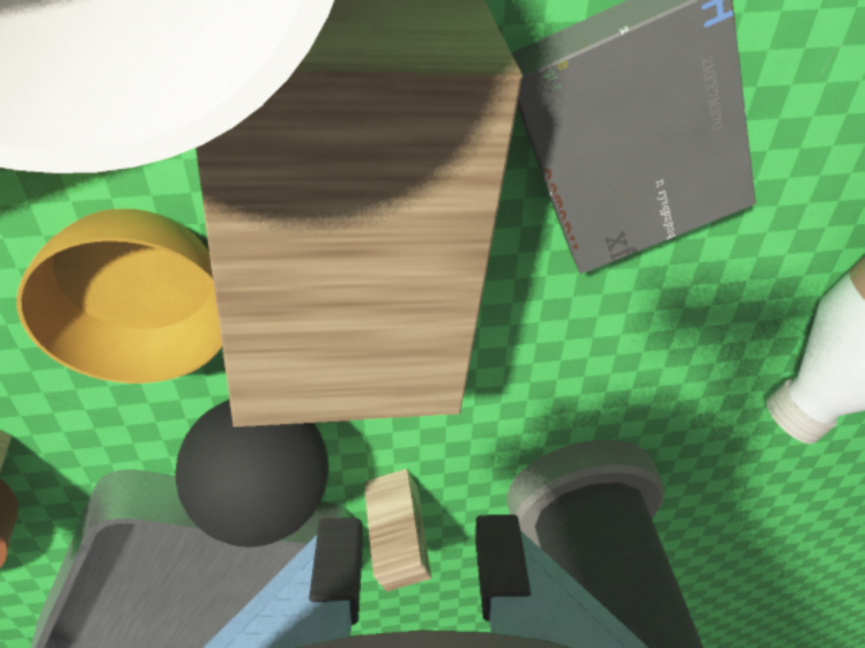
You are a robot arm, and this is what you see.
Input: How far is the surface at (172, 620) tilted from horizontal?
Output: 0 deg.
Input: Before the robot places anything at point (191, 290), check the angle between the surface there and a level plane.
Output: 0 deg.
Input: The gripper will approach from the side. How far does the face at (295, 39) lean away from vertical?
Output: 90 deg.
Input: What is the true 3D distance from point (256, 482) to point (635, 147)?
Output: 195 millimetres.
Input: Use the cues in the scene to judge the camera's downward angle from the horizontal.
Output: 45 deg.
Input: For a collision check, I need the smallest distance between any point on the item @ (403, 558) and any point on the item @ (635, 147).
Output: 161 millimetres.
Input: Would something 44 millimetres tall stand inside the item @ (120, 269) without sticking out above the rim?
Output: No.
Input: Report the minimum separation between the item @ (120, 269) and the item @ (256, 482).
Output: 29 millimetres.
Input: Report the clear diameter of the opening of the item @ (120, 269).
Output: 69 millimetres.
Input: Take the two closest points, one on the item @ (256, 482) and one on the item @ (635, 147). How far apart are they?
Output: 133 millimetres.
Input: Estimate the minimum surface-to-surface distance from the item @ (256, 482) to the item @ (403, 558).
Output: 50 millimetres.
